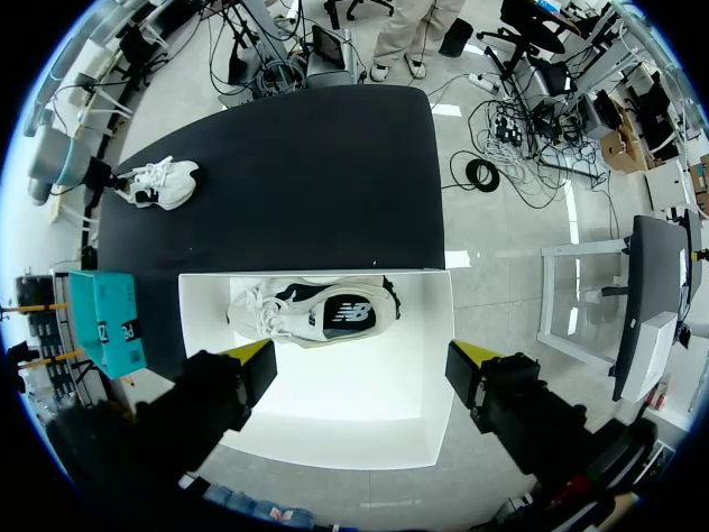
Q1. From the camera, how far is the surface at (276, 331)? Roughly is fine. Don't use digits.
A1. Three hundred twenty-two millimetres

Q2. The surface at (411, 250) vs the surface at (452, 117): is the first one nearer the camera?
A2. Yep

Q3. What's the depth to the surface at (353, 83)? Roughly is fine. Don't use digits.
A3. Nine hundred fifty-three millimetres

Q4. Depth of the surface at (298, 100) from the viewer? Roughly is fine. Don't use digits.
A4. Four hundred nine millimetres

